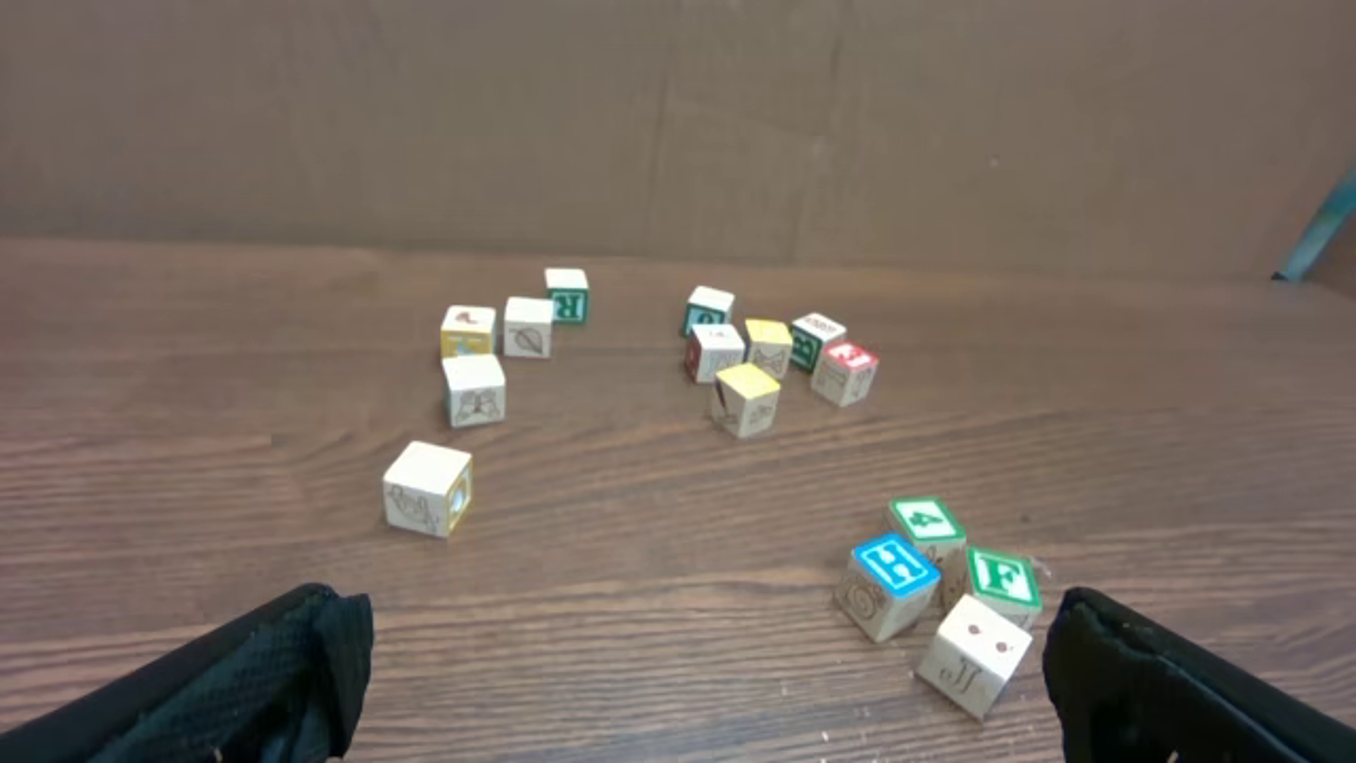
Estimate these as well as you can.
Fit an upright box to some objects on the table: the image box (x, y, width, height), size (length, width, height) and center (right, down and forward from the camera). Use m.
white letter block: [835, 534, 106, 108]; [0.033, 0.030, 0.031]; [0.094, 0.096, 0.312] m
white letter block: [383, 441, 89, 97]; [0.031, 0.028, 0.032]; [-0.116, 0.053, 0.323] m

